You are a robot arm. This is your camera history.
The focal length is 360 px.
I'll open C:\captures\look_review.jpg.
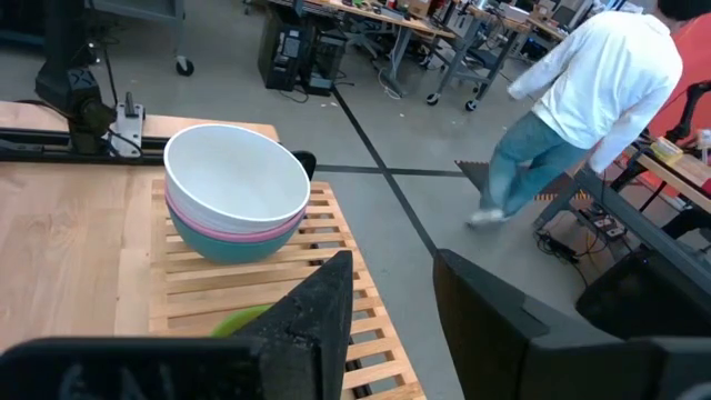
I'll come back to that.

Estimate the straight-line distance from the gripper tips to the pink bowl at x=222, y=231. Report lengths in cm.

26.5

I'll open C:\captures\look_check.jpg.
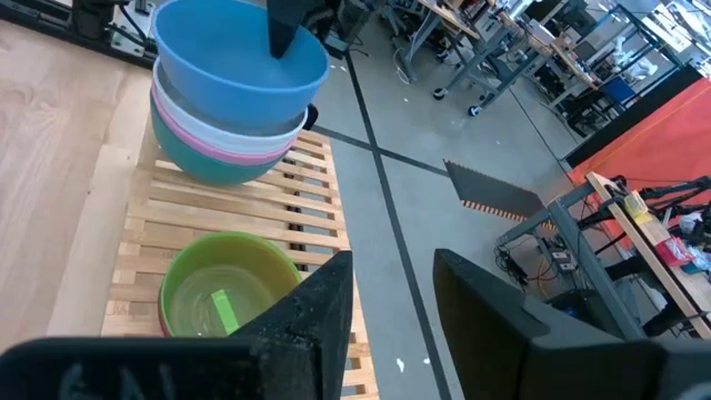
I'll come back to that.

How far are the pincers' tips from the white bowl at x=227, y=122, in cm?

24.4

